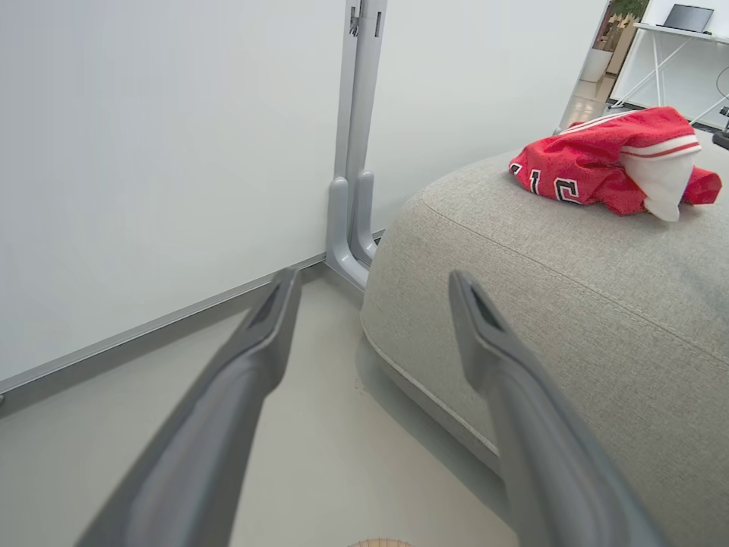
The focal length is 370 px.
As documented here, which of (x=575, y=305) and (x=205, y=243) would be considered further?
(x=205, y=243)

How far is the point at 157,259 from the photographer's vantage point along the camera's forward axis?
53.2cm

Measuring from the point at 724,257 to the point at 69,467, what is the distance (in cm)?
78.5

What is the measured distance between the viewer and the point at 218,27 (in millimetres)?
447

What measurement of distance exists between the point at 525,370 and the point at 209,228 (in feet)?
1.86

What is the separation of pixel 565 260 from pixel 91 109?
1.711ft

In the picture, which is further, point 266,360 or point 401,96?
point 401,96

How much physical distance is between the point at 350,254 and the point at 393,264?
0.988 ft

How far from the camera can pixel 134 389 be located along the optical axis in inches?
21.73

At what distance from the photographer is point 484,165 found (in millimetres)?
511

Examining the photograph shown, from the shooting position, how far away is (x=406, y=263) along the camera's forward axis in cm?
44.8

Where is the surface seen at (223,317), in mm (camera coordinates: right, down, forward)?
(-269, 85, 701)

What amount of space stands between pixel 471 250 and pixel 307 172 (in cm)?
36.1

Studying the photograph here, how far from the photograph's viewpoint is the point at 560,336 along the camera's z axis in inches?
13.22

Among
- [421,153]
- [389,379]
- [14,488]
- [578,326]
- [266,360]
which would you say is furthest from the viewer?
[421,153]

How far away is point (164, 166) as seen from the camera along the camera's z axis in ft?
1.57

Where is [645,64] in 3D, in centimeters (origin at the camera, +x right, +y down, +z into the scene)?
(213.9, -159.6, 275.0)

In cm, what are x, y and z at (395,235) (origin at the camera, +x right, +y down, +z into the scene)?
(3.9, -4.7, 46.6)

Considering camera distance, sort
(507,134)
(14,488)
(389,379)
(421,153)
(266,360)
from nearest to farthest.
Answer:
(266,360) → (14,488) → (389,379) → (421,153) → (507,134)

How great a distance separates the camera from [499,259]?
0.38 m

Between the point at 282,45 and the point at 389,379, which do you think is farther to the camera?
the point at 389,379

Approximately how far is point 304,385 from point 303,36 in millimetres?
525

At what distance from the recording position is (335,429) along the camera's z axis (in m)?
0.55
